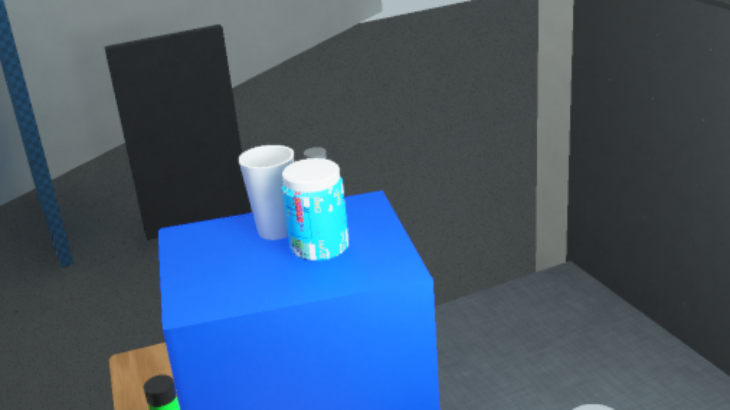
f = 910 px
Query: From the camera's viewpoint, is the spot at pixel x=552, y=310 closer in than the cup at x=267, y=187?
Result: No
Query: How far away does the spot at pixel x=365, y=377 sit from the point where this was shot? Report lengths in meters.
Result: 1.141 metres
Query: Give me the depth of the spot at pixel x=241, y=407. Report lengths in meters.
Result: 1.119 metres
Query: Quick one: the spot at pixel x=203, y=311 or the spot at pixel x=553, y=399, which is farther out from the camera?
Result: The spot at pixel x=553, y=399
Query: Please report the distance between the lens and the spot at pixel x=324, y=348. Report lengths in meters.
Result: 1.108 metres
